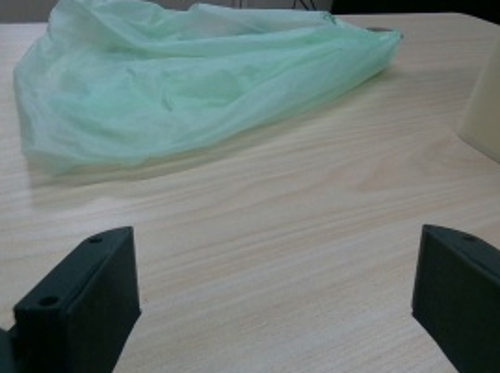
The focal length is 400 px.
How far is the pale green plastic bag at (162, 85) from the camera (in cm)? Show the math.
Physical size ≈ 27.0 cm
Opposite edges: (15, 85), (357, 85)
Size in pixels = 357 − 15 = 342 px
Distance from the camera = focal length × physical size / size in pixels = 400 × 27.0 / 342 = 31.6 cm
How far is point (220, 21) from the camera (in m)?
0.392
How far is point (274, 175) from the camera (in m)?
0.249
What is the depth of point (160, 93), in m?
0.283
